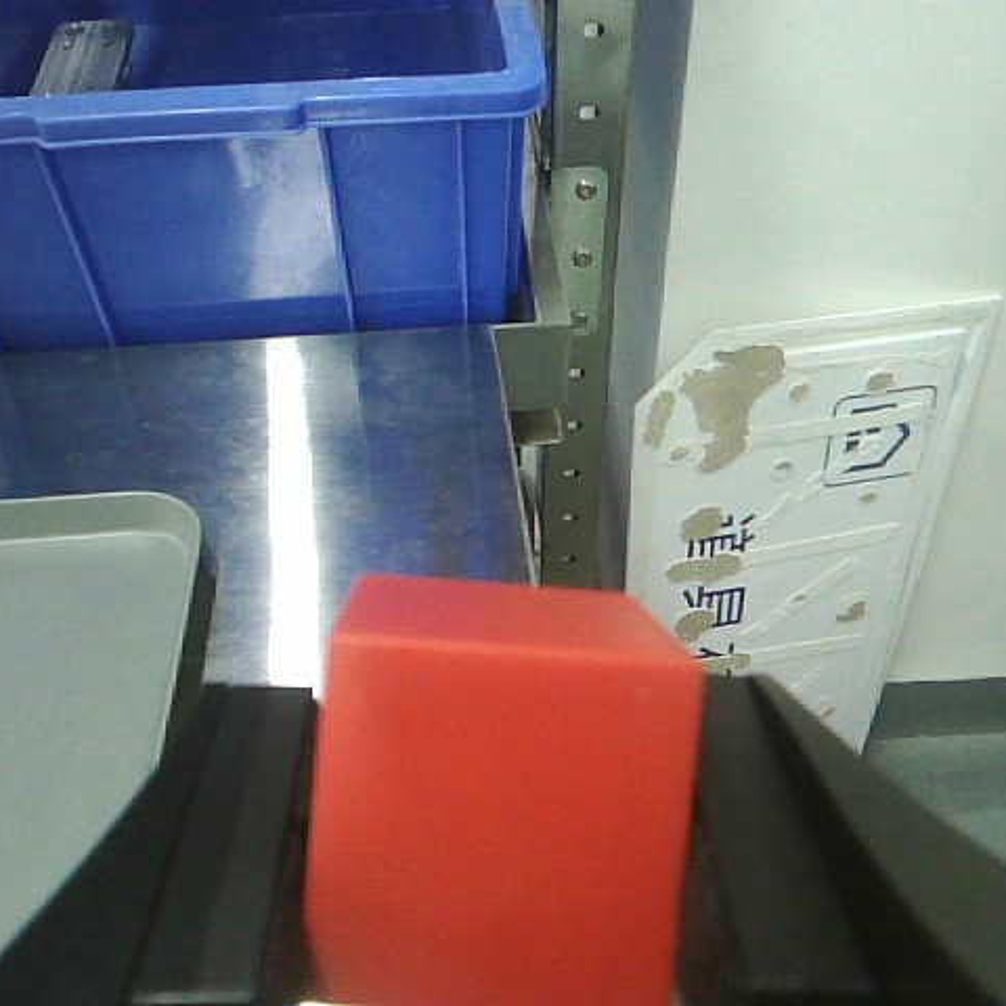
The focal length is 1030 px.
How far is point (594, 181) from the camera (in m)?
0.697
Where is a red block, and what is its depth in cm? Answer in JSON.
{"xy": [510, 734], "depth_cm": 8.8}
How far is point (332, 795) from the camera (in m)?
0.088
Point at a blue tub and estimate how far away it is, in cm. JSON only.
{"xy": [300, 166], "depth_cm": 50.9}
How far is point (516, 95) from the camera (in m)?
0.485
